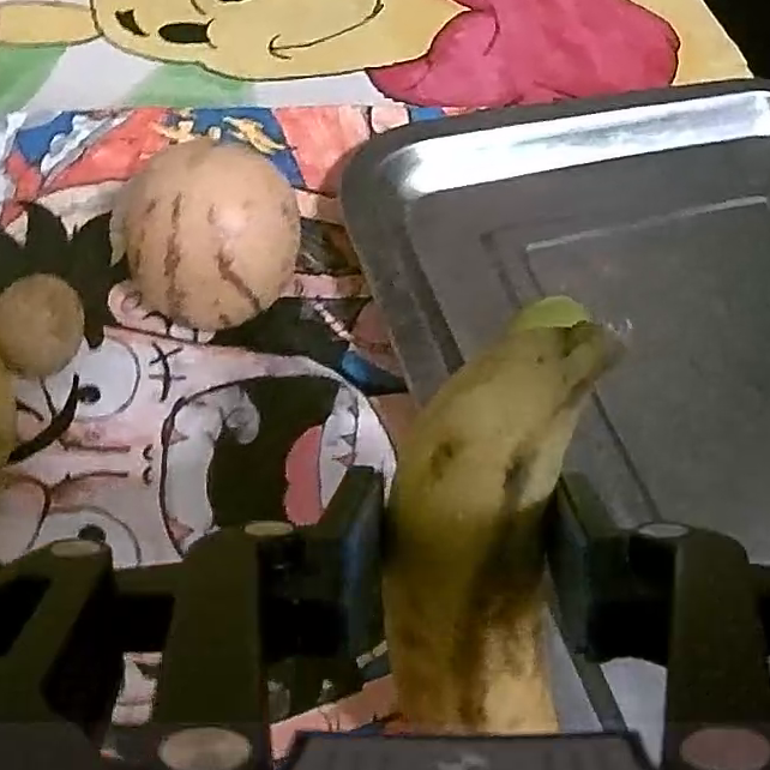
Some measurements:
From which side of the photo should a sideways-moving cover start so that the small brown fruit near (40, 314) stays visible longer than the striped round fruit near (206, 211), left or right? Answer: right
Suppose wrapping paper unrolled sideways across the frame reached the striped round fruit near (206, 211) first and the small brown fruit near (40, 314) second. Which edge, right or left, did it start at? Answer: right
